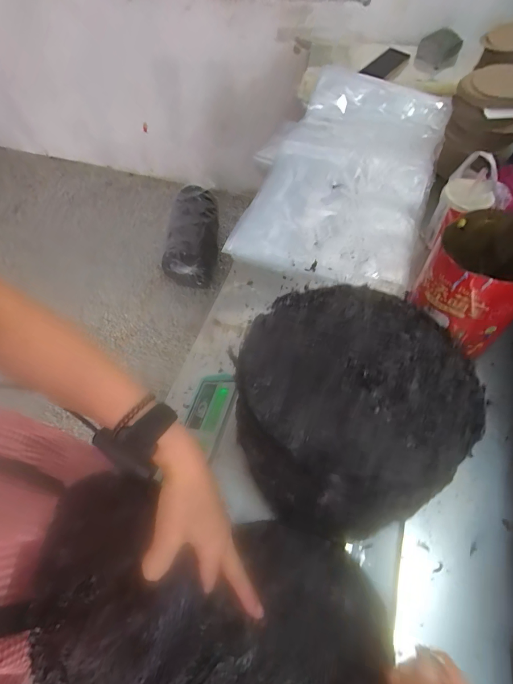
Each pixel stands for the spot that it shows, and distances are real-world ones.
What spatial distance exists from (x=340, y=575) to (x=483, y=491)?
11.75 inches

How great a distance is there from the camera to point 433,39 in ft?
2.966

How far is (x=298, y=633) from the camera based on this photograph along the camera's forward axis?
0.328 metres

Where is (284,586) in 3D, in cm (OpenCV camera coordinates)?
(2.8, 24.0, 34.8)

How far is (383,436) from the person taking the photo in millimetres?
287

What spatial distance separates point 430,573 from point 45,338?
0.536 meters

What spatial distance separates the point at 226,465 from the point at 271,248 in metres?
0.481

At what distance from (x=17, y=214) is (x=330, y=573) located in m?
2.072

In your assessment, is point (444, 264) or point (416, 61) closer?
point (444, 264)

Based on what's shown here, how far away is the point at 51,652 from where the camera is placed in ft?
1.102

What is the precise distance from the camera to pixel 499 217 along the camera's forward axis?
547 millimetres

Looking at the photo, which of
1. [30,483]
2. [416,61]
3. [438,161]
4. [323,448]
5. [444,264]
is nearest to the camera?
[323,448]

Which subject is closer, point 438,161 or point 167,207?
point 438,161

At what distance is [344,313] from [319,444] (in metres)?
0.145

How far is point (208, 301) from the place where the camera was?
4.790 feet

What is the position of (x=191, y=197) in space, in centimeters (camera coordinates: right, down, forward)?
(-26.6, -59.1, 144.6)

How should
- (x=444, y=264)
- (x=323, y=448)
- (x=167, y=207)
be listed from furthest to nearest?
(x=167, y=207), (x=444, y=264), (x=323, y=448)

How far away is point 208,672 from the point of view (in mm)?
316

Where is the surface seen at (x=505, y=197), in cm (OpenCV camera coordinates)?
(44.7, -26.0, 63.5)

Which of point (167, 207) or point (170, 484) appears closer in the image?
point (170, 484)

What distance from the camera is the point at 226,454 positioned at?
0.449 metres

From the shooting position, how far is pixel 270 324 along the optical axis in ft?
1.159

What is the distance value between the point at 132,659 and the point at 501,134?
102.4 cm
